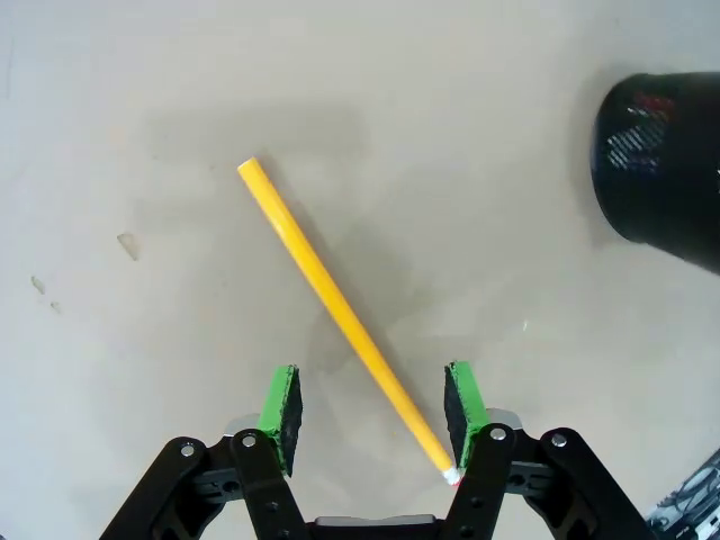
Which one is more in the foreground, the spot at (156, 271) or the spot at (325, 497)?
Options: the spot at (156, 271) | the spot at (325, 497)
the spot at (156, 271)
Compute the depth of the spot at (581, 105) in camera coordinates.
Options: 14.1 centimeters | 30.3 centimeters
14.1 centimeters
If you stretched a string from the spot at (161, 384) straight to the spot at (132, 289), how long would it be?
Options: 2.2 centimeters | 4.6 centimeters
4.6 centimeters
